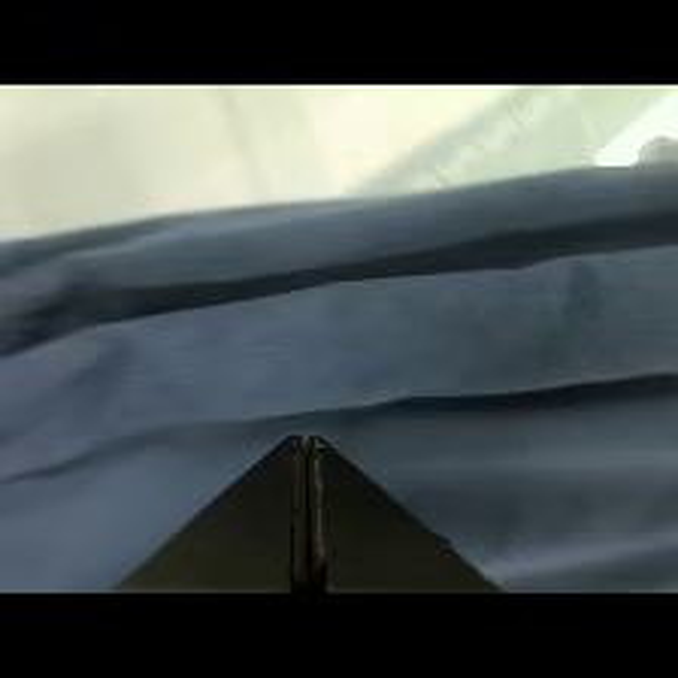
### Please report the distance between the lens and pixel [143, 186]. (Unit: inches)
I'd estimate 9.9 in.

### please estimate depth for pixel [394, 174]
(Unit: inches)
Close to 12.8 in.

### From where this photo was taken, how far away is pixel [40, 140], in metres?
The depth is 0.228 m.

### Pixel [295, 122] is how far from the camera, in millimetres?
It's 290 mm away.

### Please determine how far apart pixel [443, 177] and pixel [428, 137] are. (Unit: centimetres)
Just about 2.0 cm.

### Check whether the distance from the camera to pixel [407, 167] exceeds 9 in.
yep

